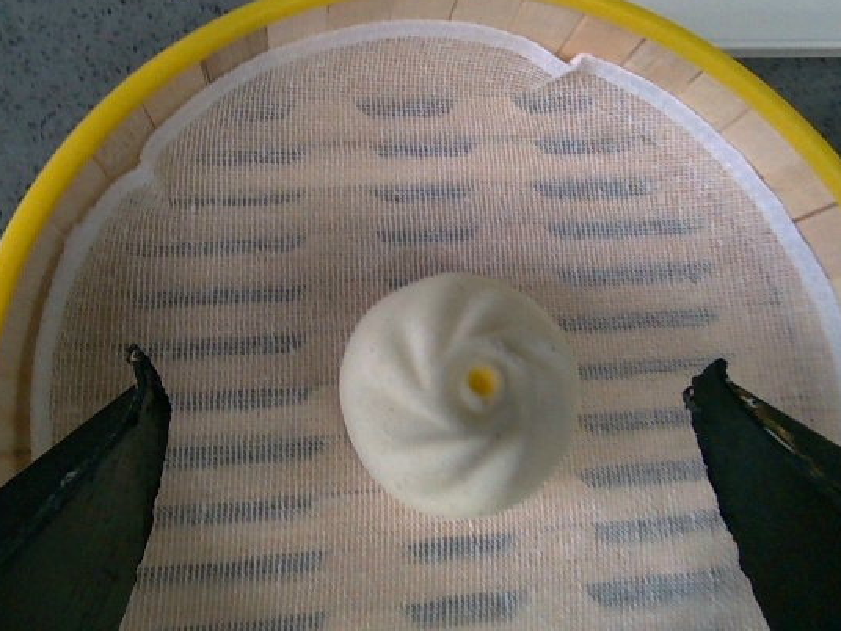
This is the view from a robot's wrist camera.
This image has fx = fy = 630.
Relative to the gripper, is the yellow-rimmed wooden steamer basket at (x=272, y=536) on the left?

yes

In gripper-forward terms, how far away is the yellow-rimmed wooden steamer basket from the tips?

2.0 centimetres

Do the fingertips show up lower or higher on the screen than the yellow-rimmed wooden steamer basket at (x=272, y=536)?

higher

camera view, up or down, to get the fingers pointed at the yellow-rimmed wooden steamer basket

down

